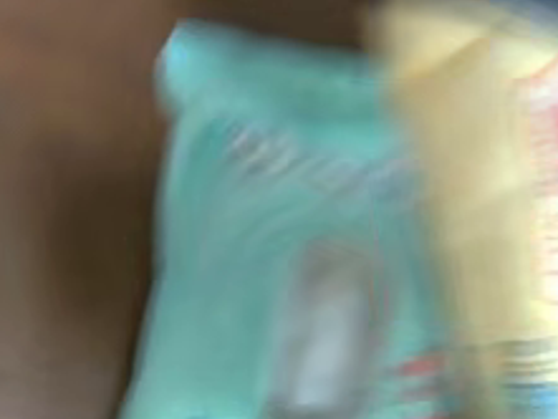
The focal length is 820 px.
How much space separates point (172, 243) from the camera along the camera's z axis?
0.559 feet

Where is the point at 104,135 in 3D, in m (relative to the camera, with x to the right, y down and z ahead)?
(-0.040, -0.017, 0.187)

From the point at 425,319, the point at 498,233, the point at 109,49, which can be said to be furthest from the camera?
the point at 109,49

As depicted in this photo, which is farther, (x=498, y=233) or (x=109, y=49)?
(x=109, y=49)

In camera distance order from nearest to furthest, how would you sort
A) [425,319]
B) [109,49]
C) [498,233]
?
1. [498,233]
2. [425,319]
3. [109,49]

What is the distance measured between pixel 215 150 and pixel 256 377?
0.163 ft

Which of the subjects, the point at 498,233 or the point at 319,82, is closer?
the point at 498,233

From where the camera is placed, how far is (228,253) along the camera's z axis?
167 mm

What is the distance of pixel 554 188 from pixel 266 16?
9.0cm

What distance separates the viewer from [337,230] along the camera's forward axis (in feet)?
0.554

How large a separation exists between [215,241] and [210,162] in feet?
0.059

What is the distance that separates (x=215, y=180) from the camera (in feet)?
0.570

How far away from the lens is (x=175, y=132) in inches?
7.25

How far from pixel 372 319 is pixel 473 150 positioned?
4.1cm

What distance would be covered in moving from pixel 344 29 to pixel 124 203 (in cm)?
6.9

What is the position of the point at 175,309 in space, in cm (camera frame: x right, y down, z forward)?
(-2.1, 2.0, 16.4)

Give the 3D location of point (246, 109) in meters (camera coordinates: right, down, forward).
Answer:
(-0.008, -0.022, 0.184)

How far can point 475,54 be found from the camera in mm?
140

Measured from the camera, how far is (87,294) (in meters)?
0.180

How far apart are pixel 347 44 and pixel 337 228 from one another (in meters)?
0.058

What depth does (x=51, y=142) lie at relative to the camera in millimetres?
183

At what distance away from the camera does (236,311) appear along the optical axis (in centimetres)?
16.3
